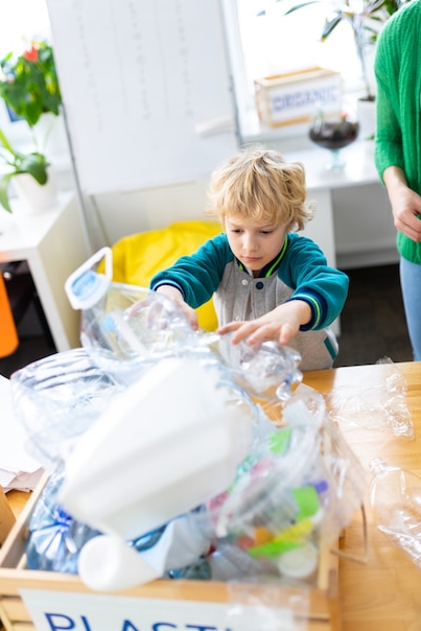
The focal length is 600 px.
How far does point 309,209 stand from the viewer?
1.13 meters

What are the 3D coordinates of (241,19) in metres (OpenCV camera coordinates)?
(0.14, -1.29, 2.59)

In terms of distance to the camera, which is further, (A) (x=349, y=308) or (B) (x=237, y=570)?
(A) (x=349, y=308)

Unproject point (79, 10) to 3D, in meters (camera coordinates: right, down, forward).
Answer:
(-0.43, -0.99, 1.94)

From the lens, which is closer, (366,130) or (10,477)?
(10,477)

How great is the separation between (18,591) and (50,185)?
188 centimetres

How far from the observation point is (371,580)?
718 millimetres

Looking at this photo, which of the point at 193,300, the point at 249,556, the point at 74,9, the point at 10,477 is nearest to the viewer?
the point at 249,556

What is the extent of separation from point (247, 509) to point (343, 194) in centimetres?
224

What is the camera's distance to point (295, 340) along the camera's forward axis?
1.19 metres

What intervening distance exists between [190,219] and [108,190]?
402mm

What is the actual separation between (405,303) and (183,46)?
1175 millimetres

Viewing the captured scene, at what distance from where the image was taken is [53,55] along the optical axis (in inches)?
81.5

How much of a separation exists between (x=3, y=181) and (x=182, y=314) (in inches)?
62.9

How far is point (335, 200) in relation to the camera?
2634 mm

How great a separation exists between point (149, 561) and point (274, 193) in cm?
64

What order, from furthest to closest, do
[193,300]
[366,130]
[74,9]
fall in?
[366,130]
[74,9]
[193,300]

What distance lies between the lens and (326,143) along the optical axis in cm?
211

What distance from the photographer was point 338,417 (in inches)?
37.7

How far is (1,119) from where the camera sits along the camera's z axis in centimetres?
273

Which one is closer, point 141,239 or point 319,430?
point 319,430

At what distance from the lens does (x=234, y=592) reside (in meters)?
0.56

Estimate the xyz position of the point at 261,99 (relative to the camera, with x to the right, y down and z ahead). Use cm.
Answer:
(20, -83, 229)
